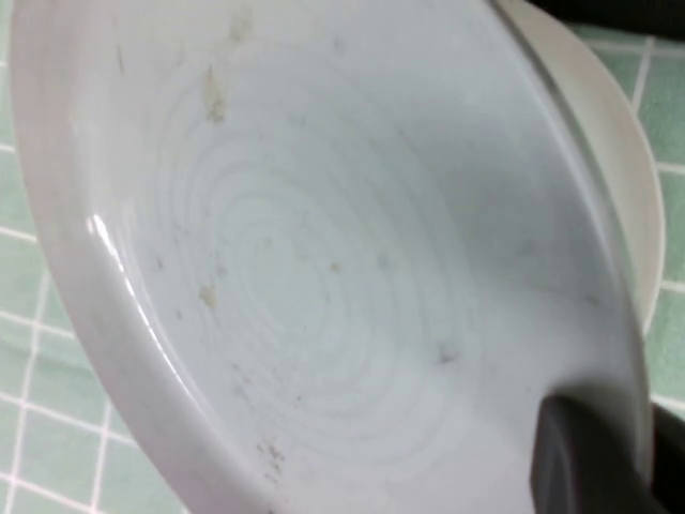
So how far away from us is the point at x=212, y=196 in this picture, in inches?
The distance from the camera to the point at x=212, y=196 is 7.0 in.

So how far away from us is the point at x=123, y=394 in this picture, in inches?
The distance from the camera to the point at x=123, y=394 is 9.0 in.

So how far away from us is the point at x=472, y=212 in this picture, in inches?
The distance from the camera to the point at x=472, y=212 is 4.9 in.

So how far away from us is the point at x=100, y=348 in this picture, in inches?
The distance from the camera to the point at x=100, y=348 is 8.9 in.

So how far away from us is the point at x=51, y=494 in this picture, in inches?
The distance from the camera to the point at x=51, y=494 is 12.7 in.

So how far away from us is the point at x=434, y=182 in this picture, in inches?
The distance from the camera to the point at x=434, y=182 is 5.1 in.

